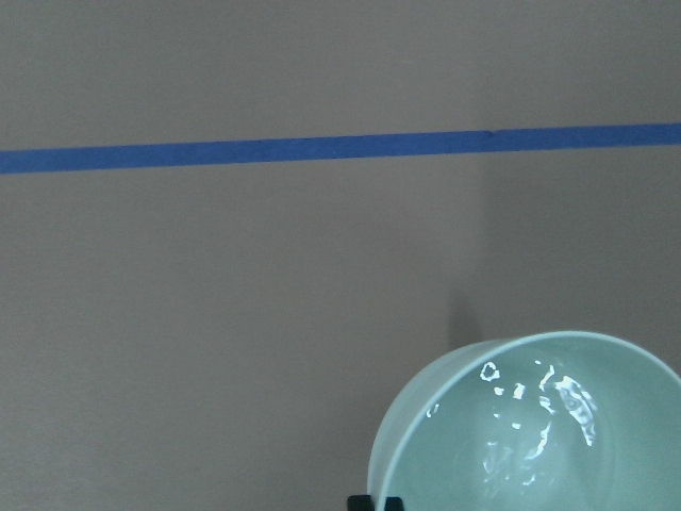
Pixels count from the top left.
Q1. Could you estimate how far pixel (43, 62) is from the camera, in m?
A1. 0.212

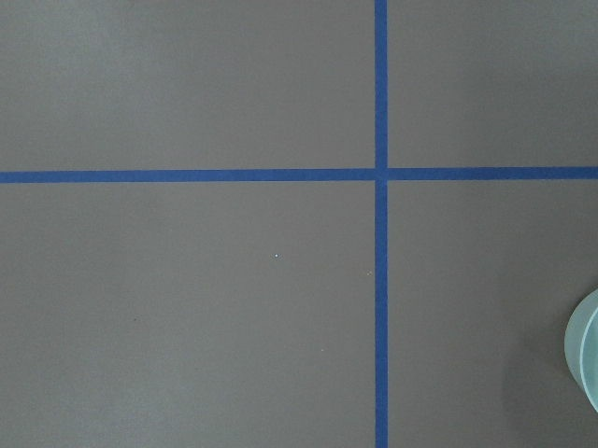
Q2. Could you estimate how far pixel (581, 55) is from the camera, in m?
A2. 0.342

